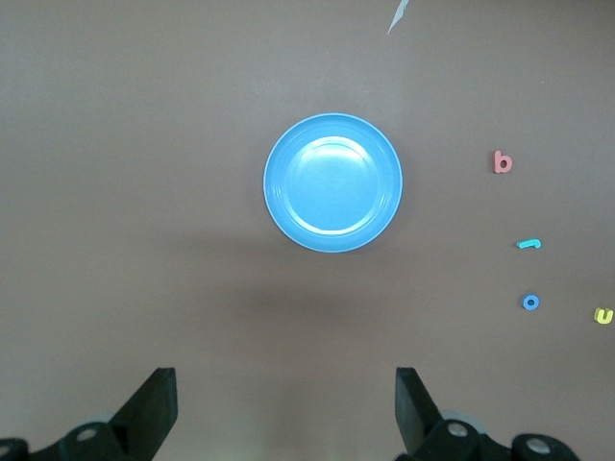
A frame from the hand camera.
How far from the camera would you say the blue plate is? 0.546 meters.
